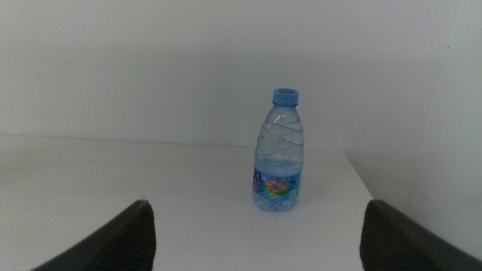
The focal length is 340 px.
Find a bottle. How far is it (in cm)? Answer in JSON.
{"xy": [279, 154], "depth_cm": 43.7}
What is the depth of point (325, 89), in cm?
62.4
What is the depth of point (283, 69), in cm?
60.8
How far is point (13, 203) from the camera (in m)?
0.45
